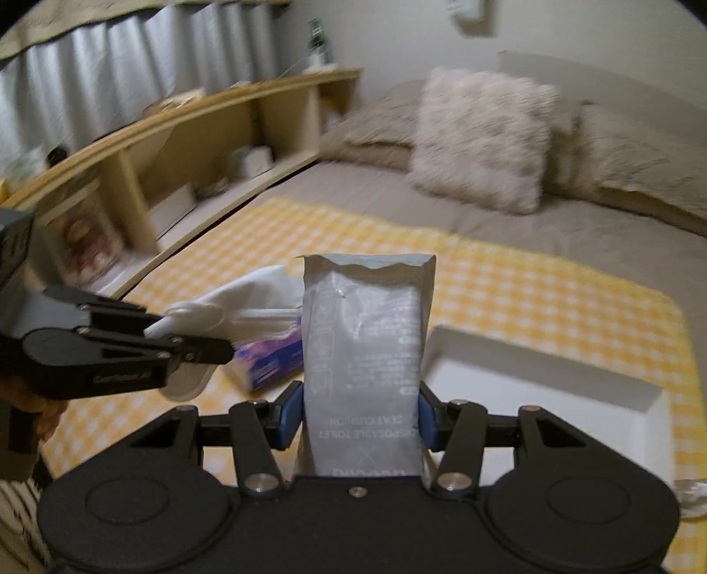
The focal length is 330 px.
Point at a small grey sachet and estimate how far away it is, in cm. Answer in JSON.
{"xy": [364, 305], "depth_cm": 13.9}
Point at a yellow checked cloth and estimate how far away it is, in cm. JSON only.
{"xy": [556, 305], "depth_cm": 45.8}
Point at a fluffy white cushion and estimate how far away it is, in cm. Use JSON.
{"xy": [482, 138], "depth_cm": 67.4}
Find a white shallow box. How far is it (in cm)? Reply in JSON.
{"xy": [622, 411], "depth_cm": 29.8}
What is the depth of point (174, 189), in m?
0.72
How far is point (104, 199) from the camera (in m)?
0.53
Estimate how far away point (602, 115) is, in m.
0.70
